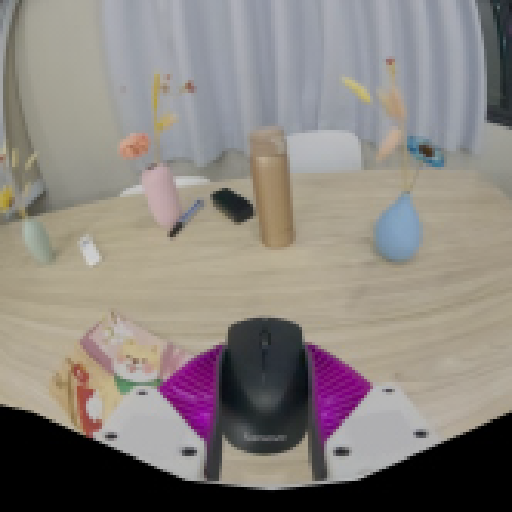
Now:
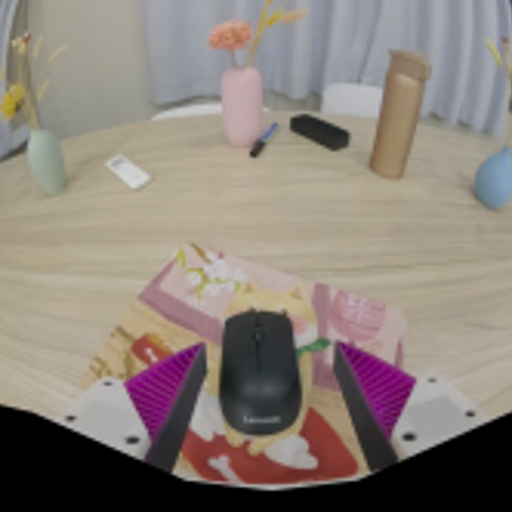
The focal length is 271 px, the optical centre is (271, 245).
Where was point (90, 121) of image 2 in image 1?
[86, 184]
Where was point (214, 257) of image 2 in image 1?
[119, 321]
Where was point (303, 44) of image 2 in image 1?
[249, 104]
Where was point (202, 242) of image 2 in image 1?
[117, 309]
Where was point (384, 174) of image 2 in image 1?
[269, 244]
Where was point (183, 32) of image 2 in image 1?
[148, 103]
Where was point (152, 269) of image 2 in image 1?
[89, 326]
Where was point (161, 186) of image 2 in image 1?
[107, 265]
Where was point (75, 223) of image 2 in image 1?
[56, 290]
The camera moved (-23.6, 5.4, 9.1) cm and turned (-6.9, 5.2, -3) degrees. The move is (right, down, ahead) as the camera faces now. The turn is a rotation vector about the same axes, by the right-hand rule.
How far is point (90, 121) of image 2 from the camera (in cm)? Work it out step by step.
In image 1: (86, 184)
Lens distortion: too large to triangulate
Depth by eye ≈ 92.9 cm
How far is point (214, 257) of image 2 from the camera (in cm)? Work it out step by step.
In image 1: (119, 321)
Lens distortion: too large to triangulate
Depth by eye ≈ 28.9 cm
